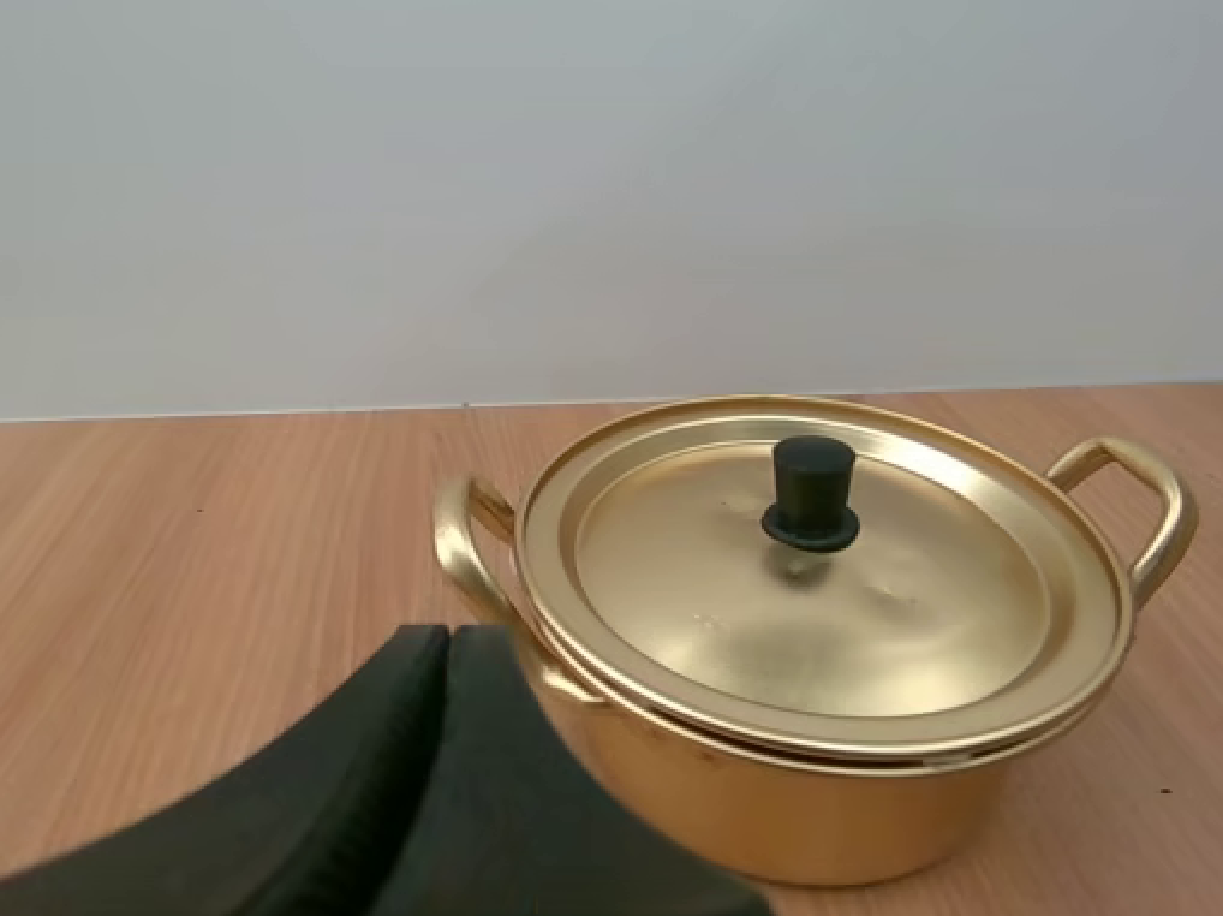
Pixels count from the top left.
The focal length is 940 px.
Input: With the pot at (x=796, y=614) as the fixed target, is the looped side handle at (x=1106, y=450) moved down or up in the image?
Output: Down.
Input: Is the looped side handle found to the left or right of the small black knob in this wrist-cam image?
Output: Right.
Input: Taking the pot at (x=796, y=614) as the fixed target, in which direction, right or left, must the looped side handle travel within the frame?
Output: Left.
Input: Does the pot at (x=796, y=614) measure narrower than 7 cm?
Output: No.
